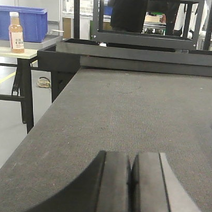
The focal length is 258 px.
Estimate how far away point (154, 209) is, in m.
0.08
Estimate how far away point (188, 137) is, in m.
0.49
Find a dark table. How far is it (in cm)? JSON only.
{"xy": [122, 115], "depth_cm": 56.8}
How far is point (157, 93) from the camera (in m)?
0.74
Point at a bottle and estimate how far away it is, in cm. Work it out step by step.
Pixel: (15, 32)
Edge pixels: (14, 12), (17, 53)
Apparent size = √((17 − 14)² + (53 − 12)²) = 41 px
Actual size ≈ 18.7 cm
Depth = focal length × actual size / apparent size = 258 × 18.7 / 41 = 117.7 cm
